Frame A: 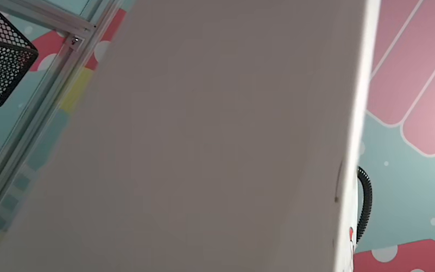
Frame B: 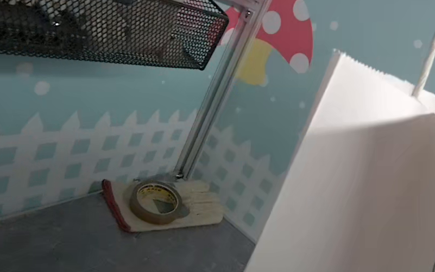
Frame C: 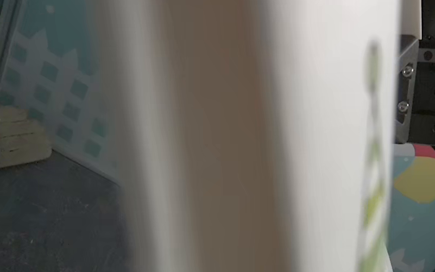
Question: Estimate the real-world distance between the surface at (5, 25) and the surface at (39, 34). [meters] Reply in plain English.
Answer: Approximately 0.050m.

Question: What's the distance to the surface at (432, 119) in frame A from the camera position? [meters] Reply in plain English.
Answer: Somewhere near 0.664m.

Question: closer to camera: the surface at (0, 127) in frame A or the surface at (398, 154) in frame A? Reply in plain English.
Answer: The surface at (398, 154) in frame A is closest.

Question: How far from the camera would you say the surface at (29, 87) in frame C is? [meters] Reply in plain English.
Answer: 0.838m, roughly.

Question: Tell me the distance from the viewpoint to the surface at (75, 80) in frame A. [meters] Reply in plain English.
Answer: Maybe 0.855m.

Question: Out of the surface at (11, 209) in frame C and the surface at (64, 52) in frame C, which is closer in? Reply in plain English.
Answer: Closer: the surface at (11, 209) in frame C

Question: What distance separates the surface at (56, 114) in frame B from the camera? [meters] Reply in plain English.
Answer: Somewhere near 0.651m.

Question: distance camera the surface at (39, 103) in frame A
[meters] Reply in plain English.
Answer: The depth is 0.852m.

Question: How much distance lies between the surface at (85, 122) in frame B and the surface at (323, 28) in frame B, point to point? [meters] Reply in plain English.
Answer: ~0.486m

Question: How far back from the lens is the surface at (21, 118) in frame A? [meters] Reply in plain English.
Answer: It's roughly 0.853m from the lens.

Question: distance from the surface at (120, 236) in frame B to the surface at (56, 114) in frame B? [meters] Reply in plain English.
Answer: approx 0.216m

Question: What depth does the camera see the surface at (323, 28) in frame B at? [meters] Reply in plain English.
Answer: Depth: 0.765m.

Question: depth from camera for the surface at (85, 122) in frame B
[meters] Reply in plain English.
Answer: I'd say 0.700m.

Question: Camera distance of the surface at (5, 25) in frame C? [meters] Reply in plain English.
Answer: About 0.787m.

